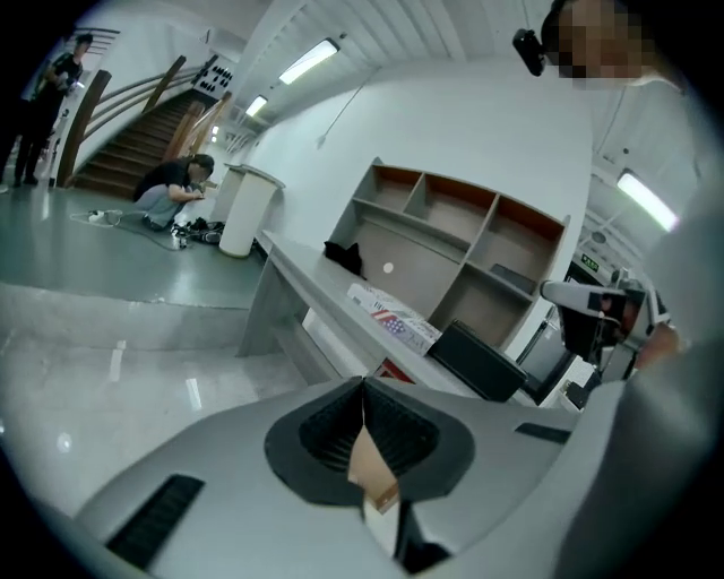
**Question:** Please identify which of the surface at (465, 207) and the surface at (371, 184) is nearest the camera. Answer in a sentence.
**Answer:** Of the surface at (371, 184) and the surface at (465, 207), the one nearer the lens is the surface at (465, 207).

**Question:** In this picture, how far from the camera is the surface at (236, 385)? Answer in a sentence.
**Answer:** The camera is separated from the surface at (236, 385) by 699 millimeters.

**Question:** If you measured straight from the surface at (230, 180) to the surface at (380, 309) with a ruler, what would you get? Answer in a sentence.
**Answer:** The direct distance between the surface at (230, 180) and the surface at (380, 309) works out to 2223 millimeters.

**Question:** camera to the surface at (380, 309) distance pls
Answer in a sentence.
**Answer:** The depth at the surface at (380, 309) is 411 millimeters.

